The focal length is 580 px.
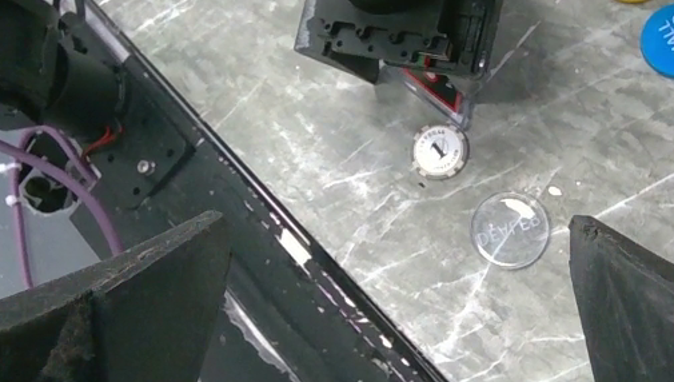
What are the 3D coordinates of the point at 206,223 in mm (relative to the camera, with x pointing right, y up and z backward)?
(-30, -7, -140)

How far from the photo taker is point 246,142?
457 mm

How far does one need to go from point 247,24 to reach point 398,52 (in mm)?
206

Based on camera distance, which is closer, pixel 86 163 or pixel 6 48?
pixel 6 48

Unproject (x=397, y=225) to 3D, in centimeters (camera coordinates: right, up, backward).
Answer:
(4.2, -2.3, -39.5)

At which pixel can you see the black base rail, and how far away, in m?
(283, 249), 0.427 m

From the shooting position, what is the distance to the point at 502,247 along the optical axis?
362 mm

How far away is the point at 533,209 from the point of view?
35.8 centimetres

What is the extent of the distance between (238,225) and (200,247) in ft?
1.029

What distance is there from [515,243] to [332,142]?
151mm

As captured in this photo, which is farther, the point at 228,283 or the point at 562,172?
the point at 228,283

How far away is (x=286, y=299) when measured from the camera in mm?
418

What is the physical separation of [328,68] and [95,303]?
362 mm

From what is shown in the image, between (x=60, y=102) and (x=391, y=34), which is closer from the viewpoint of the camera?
(x=391, y=34)

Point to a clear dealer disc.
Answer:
(509,230)

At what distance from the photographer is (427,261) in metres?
0.382

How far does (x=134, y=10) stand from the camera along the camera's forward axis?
529 mm

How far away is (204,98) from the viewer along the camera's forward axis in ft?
1.578

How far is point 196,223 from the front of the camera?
138 millimetres
